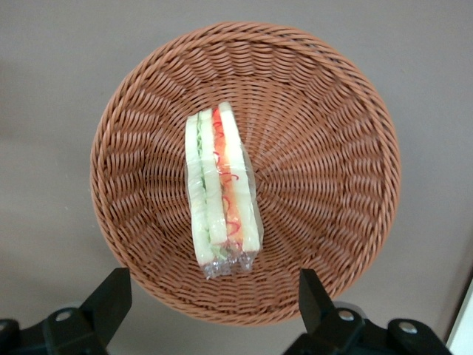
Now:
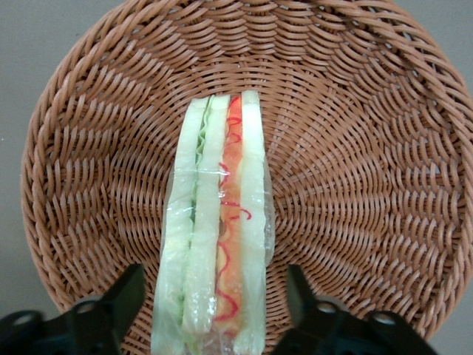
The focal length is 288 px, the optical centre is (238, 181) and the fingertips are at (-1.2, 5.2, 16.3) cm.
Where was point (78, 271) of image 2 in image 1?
[138, 250]
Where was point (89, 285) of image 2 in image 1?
[148, 259]
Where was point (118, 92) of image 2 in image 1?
[139, 124]
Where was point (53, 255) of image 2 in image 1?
[121, 241]
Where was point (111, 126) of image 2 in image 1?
[138, 147]
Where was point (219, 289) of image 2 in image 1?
[227, 220]
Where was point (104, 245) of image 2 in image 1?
[151, 232]
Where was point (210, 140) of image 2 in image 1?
[204, 139]
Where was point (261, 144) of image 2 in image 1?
[238, 135]
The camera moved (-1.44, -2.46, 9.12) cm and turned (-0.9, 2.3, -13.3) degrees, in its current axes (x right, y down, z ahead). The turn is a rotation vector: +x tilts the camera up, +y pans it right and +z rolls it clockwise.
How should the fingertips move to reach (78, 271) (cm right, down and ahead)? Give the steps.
Same point in image 1: (138, 250)
Lens distortion: small
With the camera's turn undone = (138, 250) rotated by (0.9, -2.3, 13.3) degrees = (112, 220)
Parallax in y = 220 - 271 = -51 px
Pixels from centre = 220 - 181 = 39 px
Depth = (focal length * move down - pixels from centre * move ahead) / parallax = (288 * (-2.46) - 39 * 9.12) / (-51) = (-708.48 - 355.68) / (-51) = -1064.16 / (-51) = 20.9 cm
Right of the camera = (x - centre x) * depth / focal length = (78 - 238) * 20.9 / 288 = -11.6 cm
Down from the camera = (y - centre y) * depth / focal length = (271 - 181) * 20.9 / 288 = 6.5 cm
Offset = (right, down, depth) - fingertips = (-11.6, 6.5, 20.9) - (-1.2, 5.2, 16.3) = (-10.4, 1.3, 4.6) cm
Between the fingers? no
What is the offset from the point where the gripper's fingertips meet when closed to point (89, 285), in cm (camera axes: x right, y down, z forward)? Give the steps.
Same point in image 1: (148, 259)
Lens distortion: small
With the camera's turn undone = (148, 259) rotated by (0.9, -2.3, 13.3) degrees = (120, 231)
Parallax in y = 231 - 285 = -54 px
Pixels from centre = 231 - 181 = 50 px
Depth = (focal length * move down - pixels from centre * move ahead) / parallax = (288 * (-2.46) - 50 * 9.12) / (-54) = (-708.48 - 456) / (-54) = -1164.48 / (-54) = 21.6 cm
Right of the camera ≈ -11.3 cm
Down from the camera ≈ 7.9 cm
Offset = (right, down, depth) - fingertips = (-11.3, 7.9, 21.6) - (-1.2, 5.2, 16.3) = (-10.1, 2.7, 5.3) cm
Between the fingers? no
